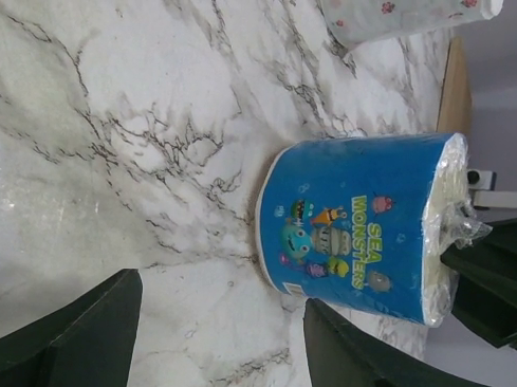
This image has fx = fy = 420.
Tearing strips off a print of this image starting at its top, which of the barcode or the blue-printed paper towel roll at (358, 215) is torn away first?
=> The blue-printed paper towel roll
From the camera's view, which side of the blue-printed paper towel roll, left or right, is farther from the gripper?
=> Right
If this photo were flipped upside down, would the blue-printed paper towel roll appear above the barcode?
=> No
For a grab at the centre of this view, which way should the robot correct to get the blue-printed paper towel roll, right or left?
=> Right
